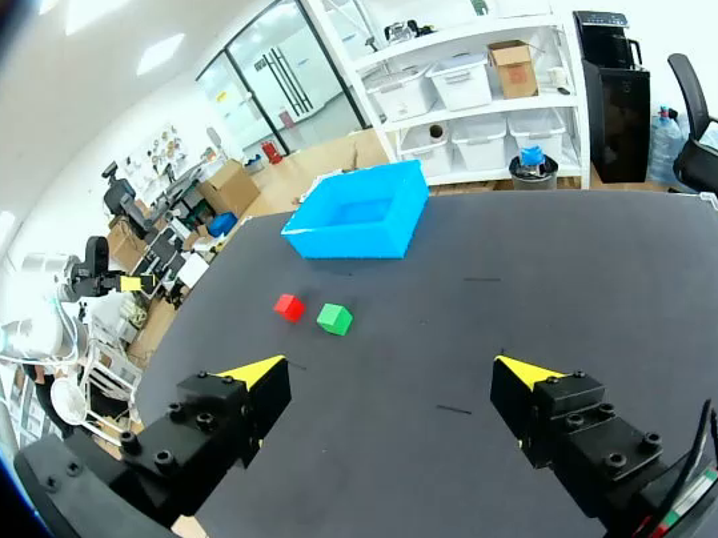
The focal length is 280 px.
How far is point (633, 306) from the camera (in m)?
0.226
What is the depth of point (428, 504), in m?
0.185
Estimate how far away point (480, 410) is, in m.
0.233
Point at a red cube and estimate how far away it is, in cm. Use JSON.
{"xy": [289, 308], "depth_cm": 39.9}
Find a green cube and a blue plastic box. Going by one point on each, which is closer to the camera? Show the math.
Green cube: pixel (333, 317), depth ≈ 34.8 cm
Blue plastic box: pixel (360, 215), depth ≈ 53.8 cm
Compare the depths: 34.8 < 53.8
Answer: green cube
